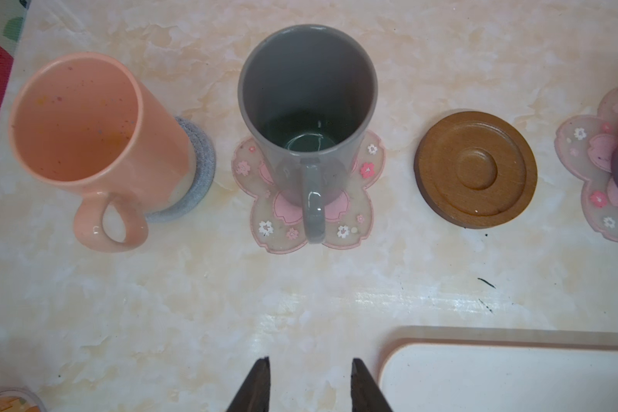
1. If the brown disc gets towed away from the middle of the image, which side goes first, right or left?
Right.
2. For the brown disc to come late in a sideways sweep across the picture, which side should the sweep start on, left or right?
Left.
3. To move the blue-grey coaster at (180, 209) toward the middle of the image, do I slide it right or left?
Right.
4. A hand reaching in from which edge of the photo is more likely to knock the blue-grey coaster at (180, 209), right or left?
Left.
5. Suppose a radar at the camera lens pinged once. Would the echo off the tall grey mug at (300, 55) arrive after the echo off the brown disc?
No.
